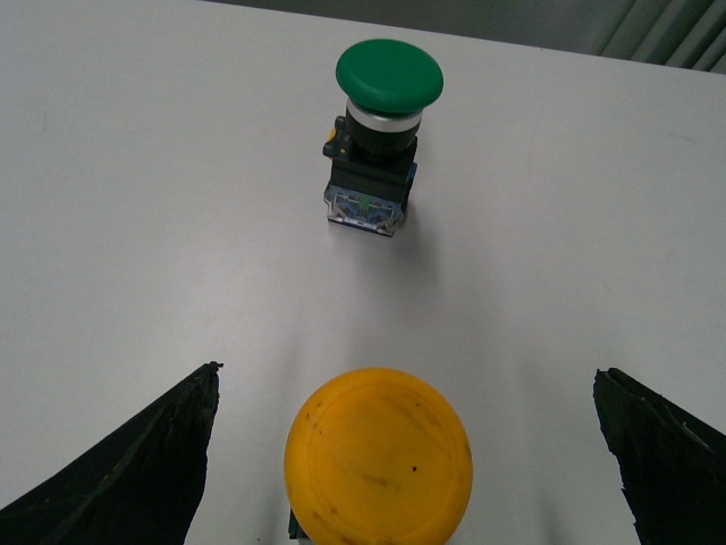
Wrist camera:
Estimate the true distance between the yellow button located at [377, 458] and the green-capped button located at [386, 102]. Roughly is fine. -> 11 cm.
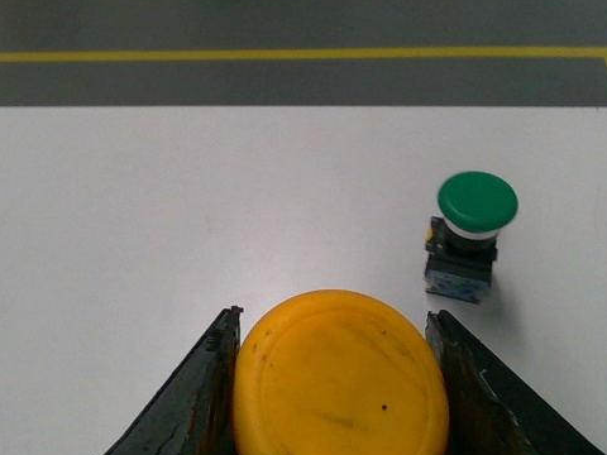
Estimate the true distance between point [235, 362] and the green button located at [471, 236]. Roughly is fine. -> 19 cm.
